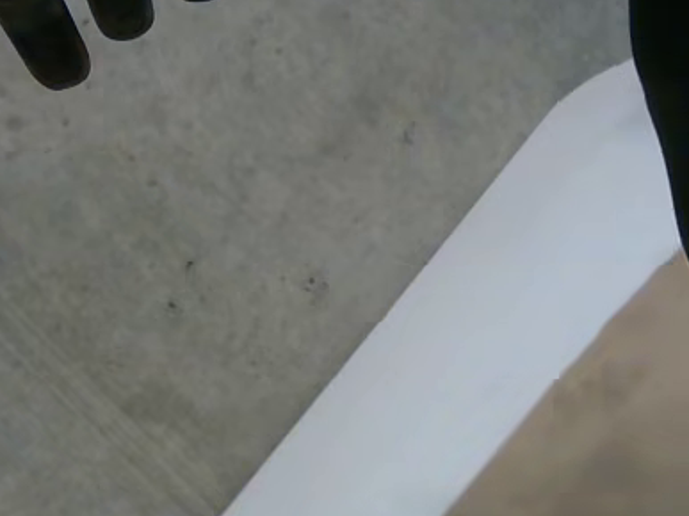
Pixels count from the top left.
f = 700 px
Query: Check if the spot at (x=305, y=112) is closer to camera than the spot at (x=162, y=296).
Result: nope
Query: Check if the spot at (x=57, y=346) is closer to camera than the spot at (x=511, y=130).
Result: yep
Query: Check if the spot at (x=333, y=2) is closer to camera than the spot at (x=205, y=511).
Result: nope
Query: Distance of the spot at (x=634, y=474) from the lens?
Result: Somewhere near 11.0 inches.
Query: Please compute the straight-line distance between the spot at (x=57, y=346) and the spot at (x=205, y=511).
Result: 7.1 inches or so.
Query: I need the actual distance from the spot at (x=634, y=474) to the spot at (x=305, y=112), not the on-screen one.
Result: About 19.9 inches apart.
Query: Find the distance between the spot at (x=333, y=2) and the spot at (x=162, y=296).
Result: Straight line: 14.6 inches.
